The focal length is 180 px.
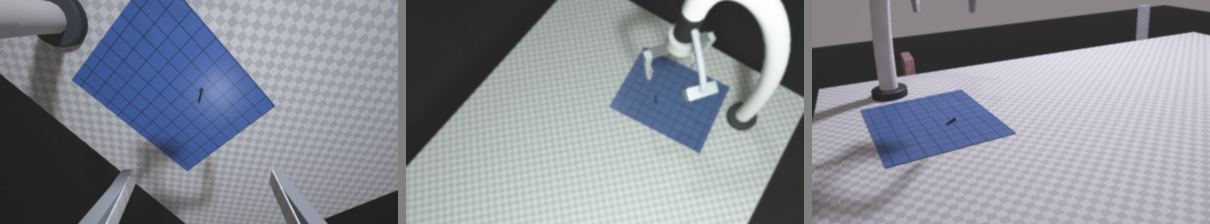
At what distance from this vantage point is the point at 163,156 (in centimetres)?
42.6

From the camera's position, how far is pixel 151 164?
438mm

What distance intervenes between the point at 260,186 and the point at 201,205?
0.166 metres

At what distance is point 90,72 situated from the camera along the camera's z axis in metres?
0.344

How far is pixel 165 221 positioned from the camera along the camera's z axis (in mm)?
1545

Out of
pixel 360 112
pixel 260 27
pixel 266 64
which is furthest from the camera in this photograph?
pixel 360 112

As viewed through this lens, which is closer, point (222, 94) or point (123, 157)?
point (222, 94)

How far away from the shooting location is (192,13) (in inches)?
11.72

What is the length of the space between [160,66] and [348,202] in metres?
0.578

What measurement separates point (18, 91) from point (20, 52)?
1042 mm

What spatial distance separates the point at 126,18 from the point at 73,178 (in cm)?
148.7

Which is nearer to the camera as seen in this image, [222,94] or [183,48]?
[183,48]

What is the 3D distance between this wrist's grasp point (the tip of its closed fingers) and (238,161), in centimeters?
30.4

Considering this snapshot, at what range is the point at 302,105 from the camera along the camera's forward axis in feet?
1.193

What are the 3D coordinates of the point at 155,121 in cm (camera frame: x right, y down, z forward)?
(-9.2, 2.1, 38.6)

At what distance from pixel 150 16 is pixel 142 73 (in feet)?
0.325

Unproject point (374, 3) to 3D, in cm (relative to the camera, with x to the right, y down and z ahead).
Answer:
(27.7, -17.1, 28.6)

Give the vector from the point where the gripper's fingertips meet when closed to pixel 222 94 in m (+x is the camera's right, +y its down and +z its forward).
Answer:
(0.044, -0.085, 0.211)

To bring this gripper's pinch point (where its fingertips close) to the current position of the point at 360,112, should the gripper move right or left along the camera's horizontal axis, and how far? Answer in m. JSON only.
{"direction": "right", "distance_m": 0.325}

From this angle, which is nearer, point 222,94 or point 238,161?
point 222,94

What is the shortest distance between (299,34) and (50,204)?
6.669 feet

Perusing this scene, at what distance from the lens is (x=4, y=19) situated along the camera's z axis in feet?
0.635

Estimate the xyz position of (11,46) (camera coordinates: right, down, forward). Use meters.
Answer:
(-0.340, -0.119, 0.329)

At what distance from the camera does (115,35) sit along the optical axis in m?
0.315

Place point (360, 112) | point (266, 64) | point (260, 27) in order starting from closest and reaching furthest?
point (260, 27) → point (266, 64) → point (360, 112)

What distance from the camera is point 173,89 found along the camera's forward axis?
1.162 feet

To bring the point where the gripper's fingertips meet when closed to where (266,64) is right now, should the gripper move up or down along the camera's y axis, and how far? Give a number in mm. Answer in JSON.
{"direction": "up", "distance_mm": 138}
